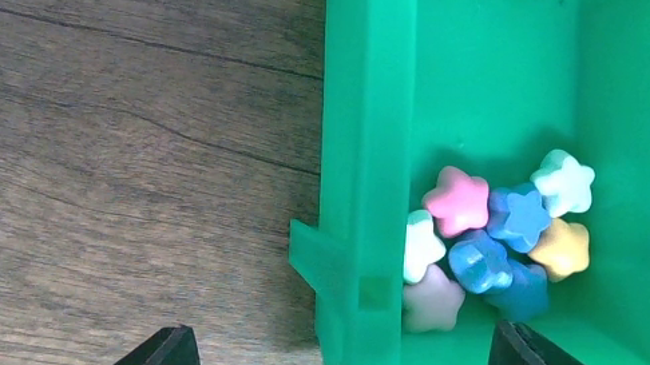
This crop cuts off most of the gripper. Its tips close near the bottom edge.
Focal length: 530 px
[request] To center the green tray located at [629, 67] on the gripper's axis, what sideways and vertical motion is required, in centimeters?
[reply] Move 9.7 centimeters to the right and 2.7 centimeters up.
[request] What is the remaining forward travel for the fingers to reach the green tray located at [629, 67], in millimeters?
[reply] About 103 millimeters, forward only.
